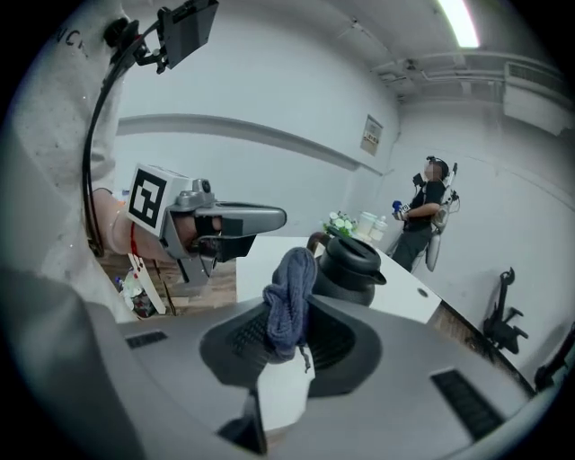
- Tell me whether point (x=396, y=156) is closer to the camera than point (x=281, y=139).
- no
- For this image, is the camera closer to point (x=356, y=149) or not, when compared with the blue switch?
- I can't spot any blue switch.
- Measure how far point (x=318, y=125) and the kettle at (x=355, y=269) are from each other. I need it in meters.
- about 1.8 meters
